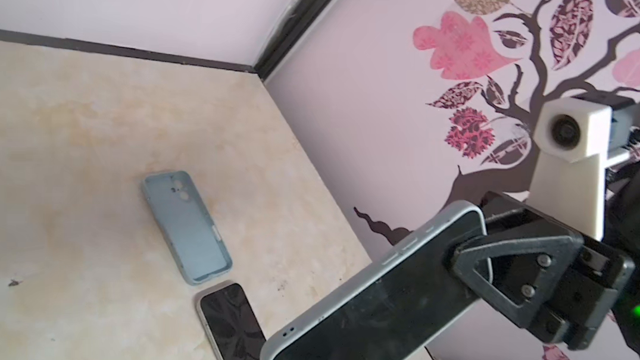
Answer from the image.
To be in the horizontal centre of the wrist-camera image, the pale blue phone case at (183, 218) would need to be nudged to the right.
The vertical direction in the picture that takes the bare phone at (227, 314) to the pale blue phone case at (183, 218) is up.
